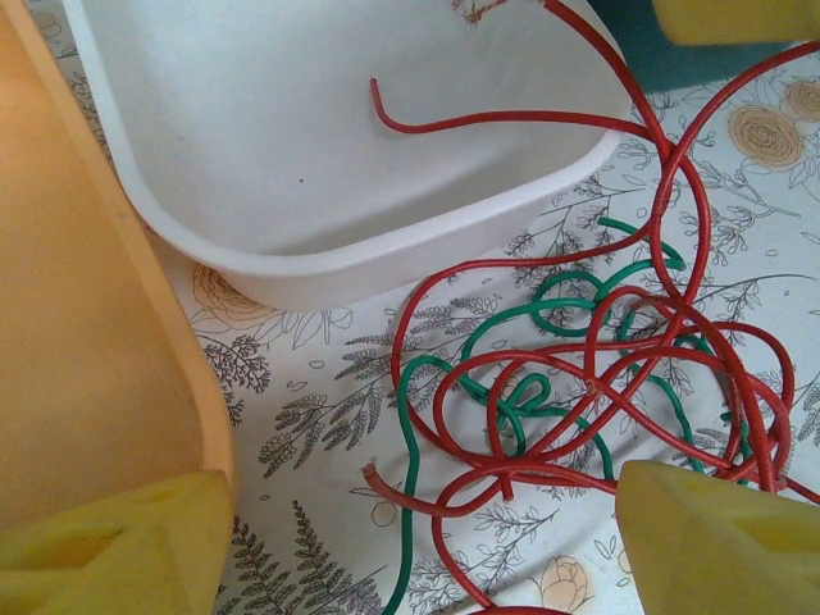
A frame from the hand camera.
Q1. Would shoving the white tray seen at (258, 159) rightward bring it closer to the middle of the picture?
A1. Yes

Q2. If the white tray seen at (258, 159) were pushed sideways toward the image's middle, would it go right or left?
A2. Right

